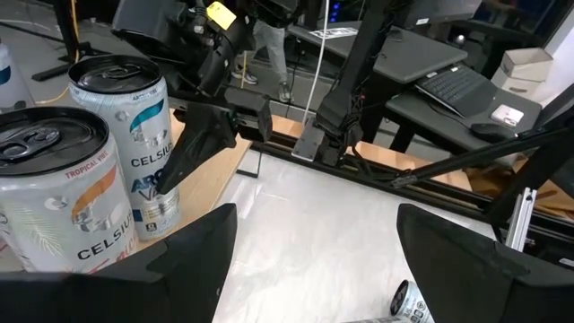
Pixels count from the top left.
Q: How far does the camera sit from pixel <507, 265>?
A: I'd say 61 millimetres.
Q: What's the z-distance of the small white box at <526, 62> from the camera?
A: It's 2283 millimetres away.
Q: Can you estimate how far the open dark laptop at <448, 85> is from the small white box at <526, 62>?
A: Approximately 2014 millimetres.
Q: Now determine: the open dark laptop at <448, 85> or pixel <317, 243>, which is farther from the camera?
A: The open dark laptop at <448, 85> is the farther one.
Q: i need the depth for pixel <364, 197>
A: Looks like 596 millimetres.
